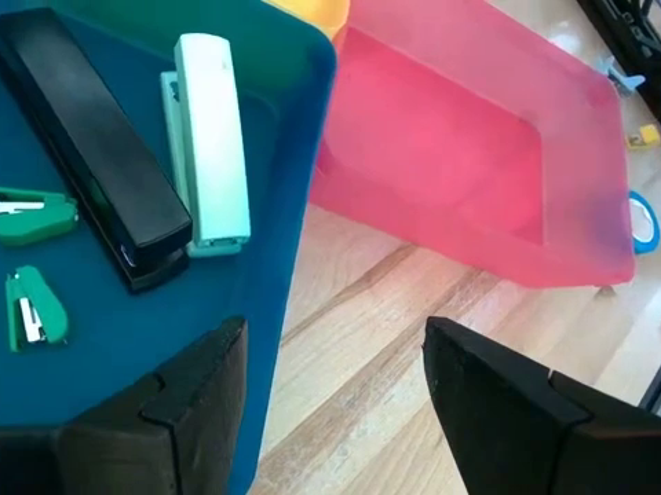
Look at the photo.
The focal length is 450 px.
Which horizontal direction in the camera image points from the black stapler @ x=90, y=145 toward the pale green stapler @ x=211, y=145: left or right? right
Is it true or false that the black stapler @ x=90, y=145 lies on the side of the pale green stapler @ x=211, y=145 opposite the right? true
